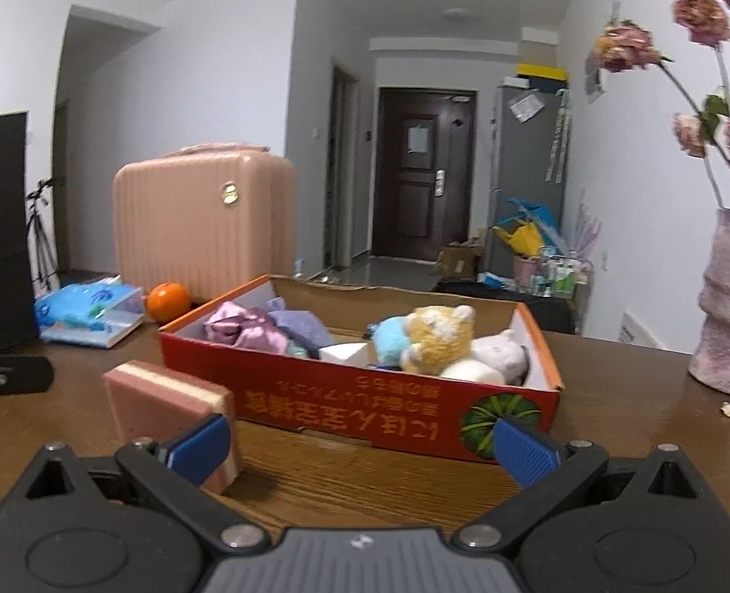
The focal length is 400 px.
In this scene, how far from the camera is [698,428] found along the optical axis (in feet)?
0.997

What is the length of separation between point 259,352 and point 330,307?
22.9 centimetres

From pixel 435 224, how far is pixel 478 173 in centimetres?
80.9

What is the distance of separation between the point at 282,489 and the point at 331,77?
11.918ft

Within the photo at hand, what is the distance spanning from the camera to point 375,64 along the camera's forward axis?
432.6 cm

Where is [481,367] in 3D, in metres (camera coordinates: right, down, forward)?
(0.091, 0.054, 0.304)

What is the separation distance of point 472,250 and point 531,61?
2.059 m

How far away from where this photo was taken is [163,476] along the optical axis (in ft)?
0.222

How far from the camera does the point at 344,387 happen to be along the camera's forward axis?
0.282 metres

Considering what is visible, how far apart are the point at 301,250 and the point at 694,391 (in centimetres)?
306.2

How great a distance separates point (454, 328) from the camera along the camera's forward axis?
310 millimetres

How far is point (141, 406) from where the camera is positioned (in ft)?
0.753

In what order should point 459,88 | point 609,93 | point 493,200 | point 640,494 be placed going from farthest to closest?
1. point 459,88
2. point 493,200
3. point 609,93
4. point 640,494

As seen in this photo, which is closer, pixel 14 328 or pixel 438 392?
pixel 438 392

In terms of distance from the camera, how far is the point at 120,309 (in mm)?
456

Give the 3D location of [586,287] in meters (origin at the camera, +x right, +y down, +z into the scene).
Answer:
(1.114, -0.058, 1.829)

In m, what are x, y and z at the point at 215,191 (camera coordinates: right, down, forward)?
(-0.207, -0.148, 0.526)

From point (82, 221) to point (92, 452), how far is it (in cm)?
428.3

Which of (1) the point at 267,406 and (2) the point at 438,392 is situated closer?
(2) the point at 438,392

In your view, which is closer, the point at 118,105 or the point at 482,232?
the point at 118,105

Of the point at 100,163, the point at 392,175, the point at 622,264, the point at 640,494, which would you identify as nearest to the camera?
the point at 640,494

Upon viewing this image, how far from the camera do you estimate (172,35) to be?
2644 millimetres

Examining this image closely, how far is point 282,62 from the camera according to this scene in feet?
8.198
